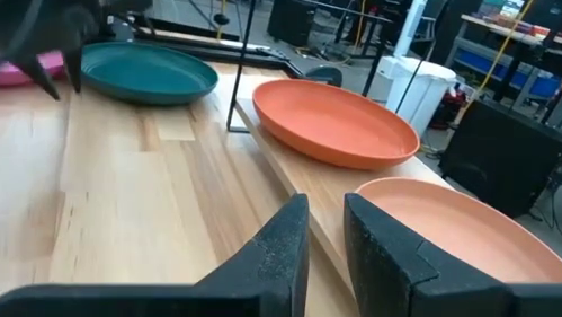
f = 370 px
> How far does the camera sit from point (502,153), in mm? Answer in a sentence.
Relative to the camera, point (502,153) sits at a depth of 2065 mm.
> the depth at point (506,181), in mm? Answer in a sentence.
Along the camera's viewing axis, point (506,181) is 2066 mm out.
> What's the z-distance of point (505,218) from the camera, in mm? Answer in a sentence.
The camera sees point (505,218) at a depth of 319 mm.
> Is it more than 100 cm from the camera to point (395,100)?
yep
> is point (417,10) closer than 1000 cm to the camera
yep
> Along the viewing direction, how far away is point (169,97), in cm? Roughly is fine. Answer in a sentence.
The range from the camera to point (169,97) is 48 cm.
